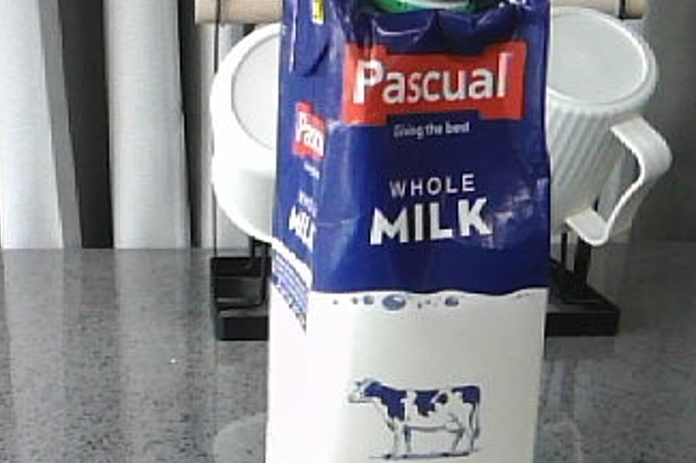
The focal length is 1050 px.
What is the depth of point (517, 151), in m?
0.285
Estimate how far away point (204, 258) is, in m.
0.744
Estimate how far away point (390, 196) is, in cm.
27.4
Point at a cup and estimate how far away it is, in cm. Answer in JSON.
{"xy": [602, 65], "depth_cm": 52.5}
